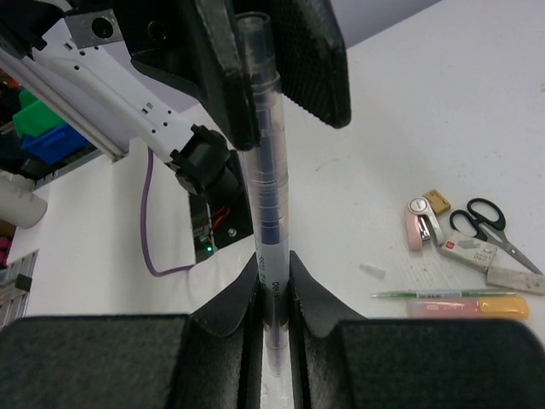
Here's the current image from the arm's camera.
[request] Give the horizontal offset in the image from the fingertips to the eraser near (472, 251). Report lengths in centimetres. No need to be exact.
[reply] right 23 cm
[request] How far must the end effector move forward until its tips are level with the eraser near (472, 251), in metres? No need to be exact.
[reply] 0.13 m
